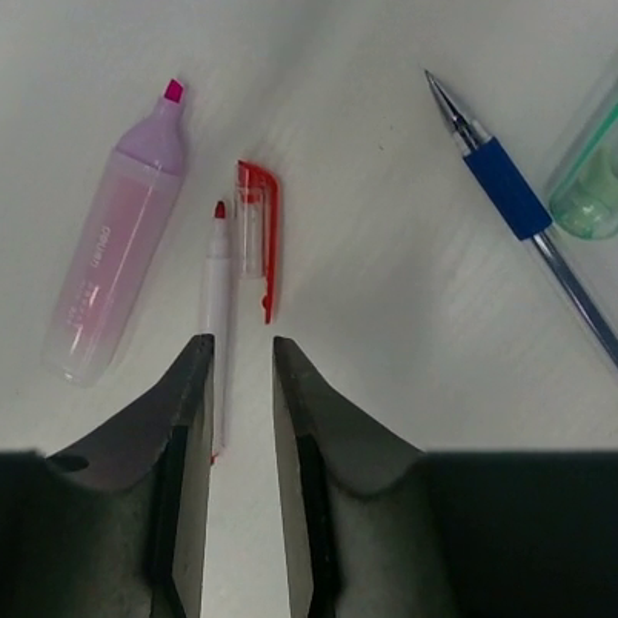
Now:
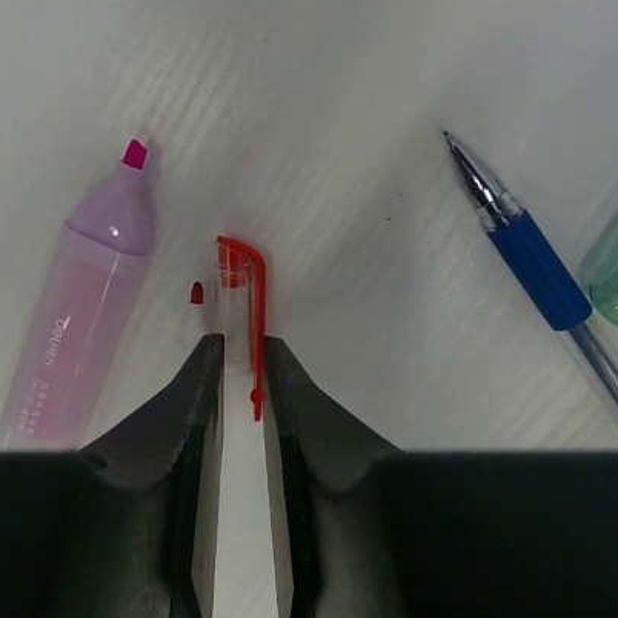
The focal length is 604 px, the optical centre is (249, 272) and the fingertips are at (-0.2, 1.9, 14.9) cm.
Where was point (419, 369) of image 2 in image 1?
[405, 275]
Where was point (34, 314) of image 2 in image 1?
[85, 225]
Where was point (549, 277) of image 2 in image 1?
[514, 193]
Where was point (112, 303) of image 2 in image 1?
[151, 214]
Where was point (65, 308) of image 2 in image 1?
[111, 218]
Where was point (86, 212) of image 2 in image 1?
[132, 139]
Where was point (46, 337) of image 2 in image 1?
[94, 243]
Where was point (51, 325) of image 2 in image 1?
[98, 232]
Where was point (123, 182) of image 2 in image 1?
[163, 114]
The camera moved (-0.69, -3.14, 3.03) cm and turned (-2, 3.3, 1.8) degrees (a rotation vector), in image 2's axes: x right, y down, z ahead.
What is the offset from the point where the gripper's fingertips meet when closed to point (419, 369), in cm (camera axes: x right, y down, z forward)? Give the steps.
Same point in image 1: (405, 275)
Lens distortion: small
Without the rotation = (405, 275) rotated by (2, -3.3, -1.8) degrees = (368, 250)
Disparity in y = 250 - 369 = -119 px
Pixels from centre = 250 - 272 = -22 px
Depth = (focal length * move down - pixels from centre * move ahead) / disparity = (604 * (-3.14) - (-22) * 3.03) / (-119) = (-1896.56 - (-66.66)) / (-119) = -1829.9 / (-119) = 15.4 cm
Right of the camera = (x - centre x) * depth / focal length = (419 - 249) * 15.4 / 604 = 4.3 cm
Down from the camera = (y - centre y) * depth / focal length = (369 - 272) * 15.4 / 604 = 2.5 cm
From the fingertips = (right, down, depth) - fingertips = (4.3, 2.5, 15.4) - (-0.2, 1.9, 14.9) = (4.5, 0.6, 0.5) cm
Would the fingertips close on that exact spot? maybe
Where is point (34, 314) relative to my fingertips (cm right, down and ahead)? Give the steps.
Same point in image 1: (85, 225)
Lens distortion: small
Without the rotation = (85, 225) rotated by (2, -3.3, -1.8) degrees = (45, 209)
Disparity in y = 209 - 314 = -105 px
Pixels from centre = 209 - 272 = -63 px
Depth = (focal length * move down - pixels from centre * move ahead) / disparity = (604 * (-3.14) - (-63) * 3.03) / (-105) = (-1896.56 - (-190.89)) / (-105) = -1705.67 / (-105) = 16.2 cm
Right of the camera = (x - centre x) * depth / focal length = (34 - 249) * 16.2 / 604 = -5.8 cm
Down from the camera = (y - centre y) * depth / focal length = (314 - 272) * 16.2 / 604 = 1.1 cm
From the fingertips = (right, down, depth) - fingertips = (-5.8, 1.1, 16.2) - (-0.2, 1.9, 14.9) = (-5.6, -0.8, 1.3) cm
Would the fingertips close on that exact spot? no
